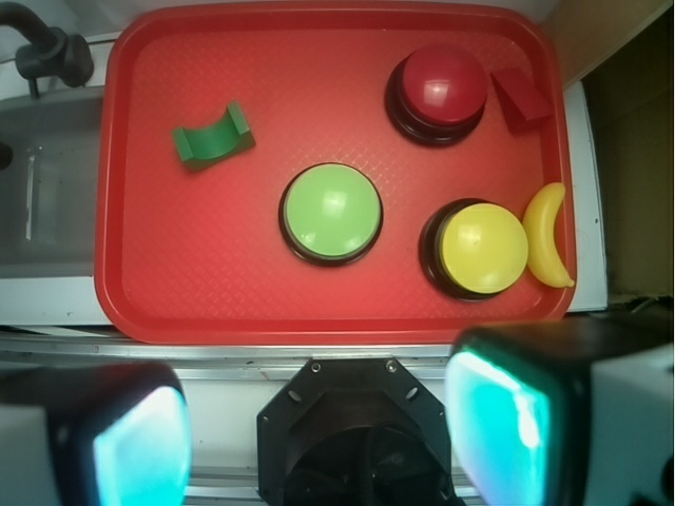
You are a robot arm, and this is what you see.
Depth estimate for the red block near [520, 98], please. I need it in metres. ~0.294 metres
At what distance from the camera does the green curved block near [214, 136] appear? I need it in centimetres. ~30.2 centimetres
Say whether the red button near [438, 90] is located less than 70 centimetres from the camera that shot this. yes
